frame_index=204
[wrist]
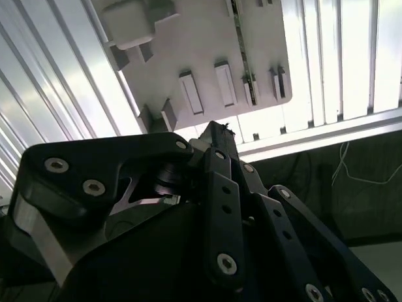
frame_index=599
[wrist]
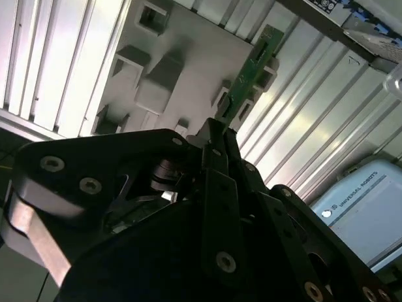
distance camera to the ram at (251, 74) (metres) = 0.160
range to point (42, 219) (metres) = 0.067
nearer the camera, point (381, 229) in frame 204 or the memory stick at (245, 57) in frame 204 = memory stick at (245, 57) in frame 204
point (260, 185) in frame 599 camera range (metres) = 0.116
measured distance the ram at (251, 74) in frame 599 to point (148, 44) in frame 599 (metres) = 0.227
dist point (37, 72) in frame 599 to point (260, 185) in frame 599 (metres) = 0.393
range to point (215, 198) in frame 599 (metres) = 0.085
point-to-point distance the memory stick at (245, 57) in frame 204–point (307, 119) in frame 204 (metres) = 0.130
